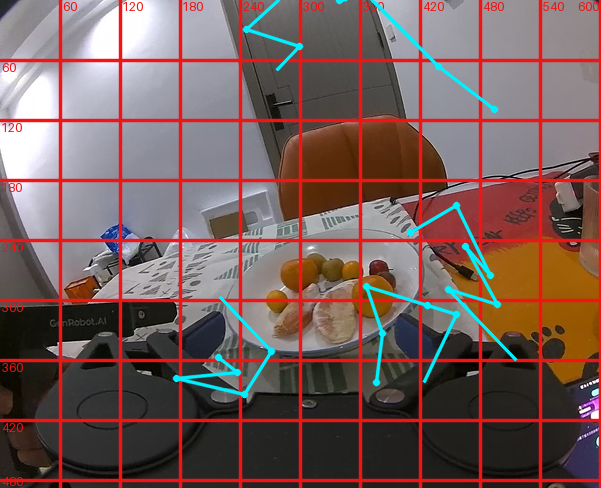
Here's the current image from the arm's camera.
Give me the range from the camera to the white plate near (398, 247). 301 mm
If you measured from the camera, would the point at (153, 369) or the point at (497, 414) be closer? the point at (497, 414)
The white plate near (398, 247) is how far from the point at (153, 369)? 273 mm
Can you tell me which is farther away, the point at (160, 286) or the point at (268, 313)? the point at (160, 286)
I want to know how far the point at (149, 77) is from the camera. 1365 mm
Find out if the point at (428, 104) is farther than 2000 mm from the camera no
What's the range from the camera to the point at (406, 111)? 1505 mm
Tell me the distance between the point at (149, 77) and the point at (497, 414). 2066 mm
